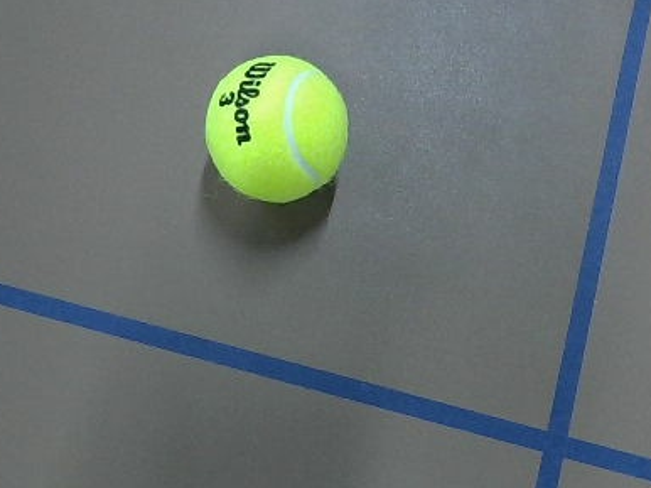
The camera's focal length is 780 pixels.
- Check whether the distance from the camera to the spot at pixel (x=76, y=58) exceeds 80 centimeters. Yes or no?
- No.
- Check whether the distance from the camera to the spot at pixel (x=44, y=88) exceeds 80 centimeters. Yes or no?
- No.
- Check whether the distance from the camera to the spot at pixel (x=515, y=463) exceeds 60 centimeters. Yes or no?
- No.
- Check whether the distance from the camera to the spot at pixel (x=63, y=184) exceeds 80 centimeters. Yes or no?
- No.
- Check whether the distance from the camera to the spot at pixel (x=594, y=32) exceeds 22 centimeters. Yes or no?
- Yes.
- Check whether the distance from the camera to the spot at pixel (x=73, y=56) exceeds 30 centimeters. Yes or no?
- Yes.
